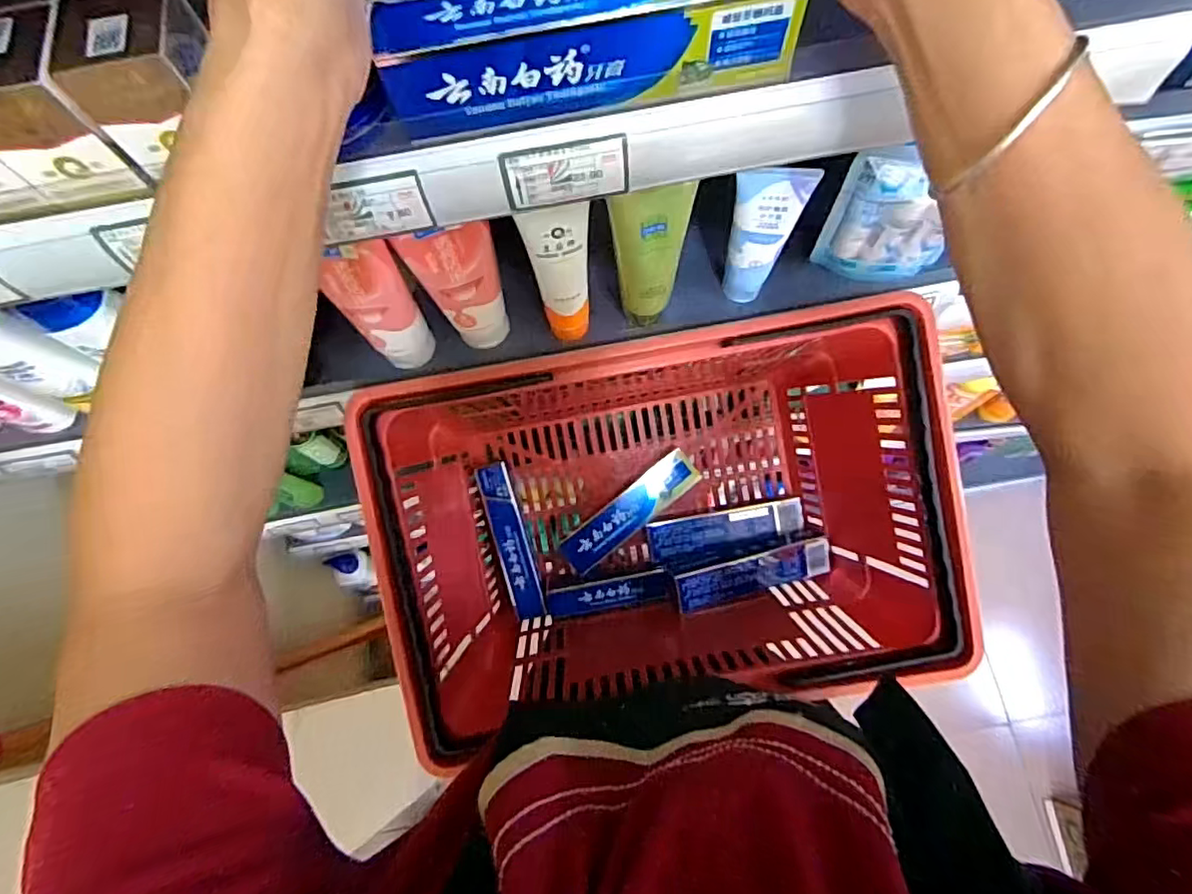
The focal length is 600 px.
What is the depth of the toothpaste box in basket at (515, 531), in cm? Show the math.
Edges: (489, 464), (535, 618)
True size ≈ 18.6 cm
Apparent size = √((535 - 489)² + (618 - 464)²) = 161 px
Depth = focal length · true size / apparent size = 600 · 18.6 / 161 = 69.3 cm
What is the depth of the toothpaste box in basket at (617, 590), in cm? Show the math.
Edges: (546, 606), (672, 582)
True size ≈ 14.6 cm
Apparent size = √((672 - 546)² + (606 - 582)²) = 128 px
Depth = focal length · true size / apparent size = 600 · 14.6 / 128 = 68.4 cm
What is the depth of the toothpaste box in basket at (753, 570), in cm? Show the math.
Edges: (675, 595), (831, 550)
True size ≈ 17.8 cm
Apparent size = √((831 - 675)² + (595 - 550)²) = 162 px
Depth = focal length · true size / apparent size = 600 · 17.8 / 162 = 65.9 cm
